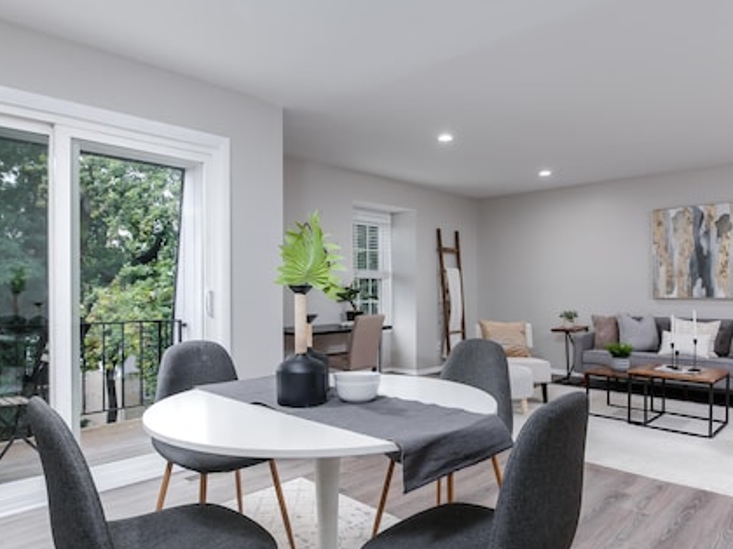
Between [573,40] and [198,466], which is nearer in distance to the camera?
[198,466]

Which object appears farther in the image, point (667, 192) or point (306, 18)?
point (667, 192)

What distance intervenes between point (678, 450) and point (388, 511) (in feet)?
7.50

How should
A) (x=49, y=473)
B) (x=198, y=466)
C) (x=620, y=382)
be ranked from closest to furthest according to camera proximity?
(x=49, y=473), (x=198, y=466), (x=620, y=382)

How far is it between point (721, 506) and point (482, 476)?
1.25 m

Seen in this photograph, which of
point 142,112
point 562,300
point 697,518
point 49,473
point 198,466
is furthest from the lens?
point 562,300

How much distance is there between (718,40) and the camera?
114 inches

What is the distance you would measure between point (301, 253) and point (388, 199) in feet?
16.3

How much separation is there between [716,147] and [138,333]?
212 inches

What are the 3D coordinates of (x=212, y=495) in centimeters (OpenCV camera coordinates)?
(-85, 122, 282)

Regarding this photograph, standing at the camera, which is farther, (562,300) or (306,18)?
(562,300)

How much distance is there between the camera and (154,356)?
3.60 meters

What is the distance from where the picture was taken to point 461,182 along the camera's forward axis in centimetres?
671

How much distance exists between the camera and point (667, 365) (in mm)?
4950

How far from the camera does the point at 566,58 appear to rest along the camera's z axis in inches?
123

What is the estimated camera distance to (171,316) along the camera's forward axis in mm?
3551

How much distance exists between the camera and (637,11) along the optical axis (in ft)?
8.47

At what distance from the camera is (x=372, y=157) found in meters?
5.54

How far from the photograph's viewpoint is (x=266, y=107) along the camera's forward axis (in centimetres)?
382

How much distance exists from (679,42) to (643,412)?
10.6 feet

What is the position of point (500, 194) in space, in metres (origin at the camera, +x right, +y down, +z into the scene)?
(1.94, -1.15, 7.52)

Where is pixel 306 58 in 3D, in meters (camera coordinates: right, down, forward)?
(-0.35, -1.26, 3.13)

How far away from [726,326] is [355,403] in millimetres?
5416
